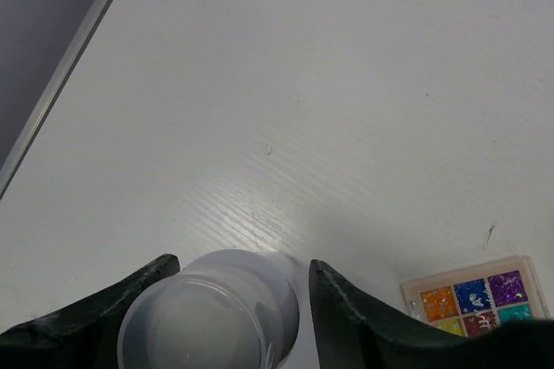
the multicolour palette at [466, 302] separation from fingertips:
144 mm.
